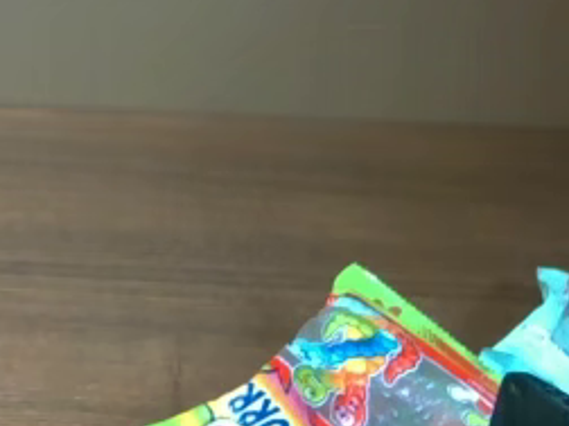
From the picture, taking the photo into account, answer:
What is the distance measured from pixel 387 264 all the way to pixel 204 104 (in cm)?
24.0

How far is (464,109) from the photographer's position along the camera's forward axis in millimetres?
711

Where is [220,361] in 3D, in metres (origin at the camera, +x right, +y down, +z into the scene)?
(-0.034, 0.075, 0.382)

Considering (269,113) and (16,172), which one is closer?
(16,172)

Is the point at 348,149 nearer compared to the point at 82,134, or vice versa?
the point at 82,134

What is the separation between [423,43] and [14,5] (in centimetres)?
35.3

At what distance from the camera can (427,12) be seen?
2.129ft

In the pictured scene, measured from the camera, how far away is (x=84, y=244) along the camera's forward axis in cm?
44.6

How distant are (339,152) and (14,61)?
281 mm

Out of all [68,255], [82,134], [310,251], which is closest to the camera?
[68,255]

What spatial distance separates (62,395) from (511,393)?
0.281m

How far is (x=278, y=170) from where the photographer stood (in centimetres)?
57.4

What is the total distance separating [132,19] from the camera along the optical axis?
584mm

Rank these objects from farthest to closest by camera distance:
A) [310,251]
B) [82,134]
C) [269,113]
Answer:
[269,113] → [82,134] → [310,251]

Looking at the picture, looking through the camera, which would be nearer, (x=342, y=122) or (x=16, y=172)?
(x=16, y=172)

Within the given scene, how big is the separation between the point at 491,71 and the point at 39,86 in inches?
15.85

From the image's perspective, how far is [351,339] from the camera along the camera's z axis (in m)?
0.329

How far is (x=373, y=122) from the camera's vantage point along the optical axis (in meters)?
0.684

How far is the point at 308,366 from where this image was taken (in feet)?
1.017

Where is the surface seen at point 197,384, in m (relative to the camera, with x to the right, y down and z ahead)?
(-0.043, 0.083, 0.365)

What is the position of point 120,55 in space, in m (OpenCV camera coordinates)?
(-0.137, -0.133, 0.597)

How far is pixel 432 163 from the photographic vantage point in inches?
24.73

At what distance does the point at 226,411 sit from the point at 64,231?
0.722ft
